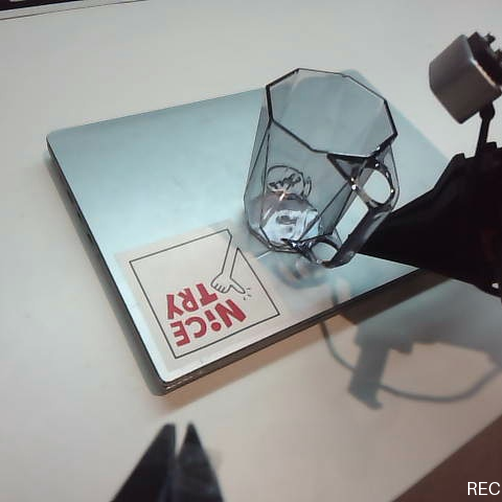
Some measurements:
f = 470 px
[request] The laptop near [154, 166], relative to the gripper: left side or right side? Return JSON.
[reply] {"estimate": "left"}
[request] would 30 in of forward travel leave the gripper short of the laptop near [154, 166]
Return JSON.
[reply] {"estimate": false}
